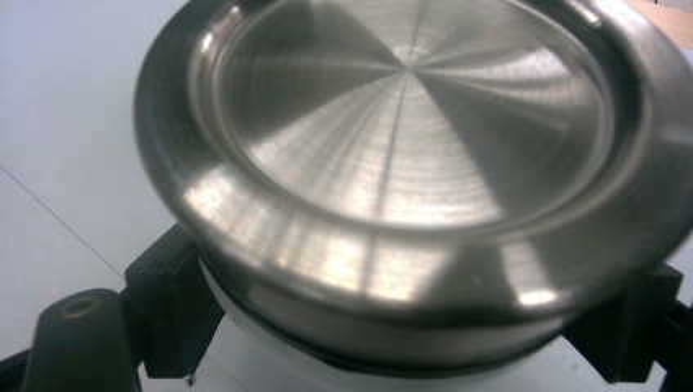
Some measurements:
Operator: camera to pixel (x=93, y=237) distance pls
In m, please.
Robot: 0.150 m
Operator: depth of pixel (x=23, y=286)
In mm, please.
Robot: 138 mm
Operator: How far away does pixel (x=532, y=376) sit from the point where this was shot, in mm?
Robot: 120 mm
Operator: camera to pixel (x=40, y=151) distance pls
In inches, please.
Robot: 7.0 in
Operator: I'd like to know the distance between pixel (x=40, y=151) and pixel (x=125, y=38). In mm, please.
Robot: 98 mm
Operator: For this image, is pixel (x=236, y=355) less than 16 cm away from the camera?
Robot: yes
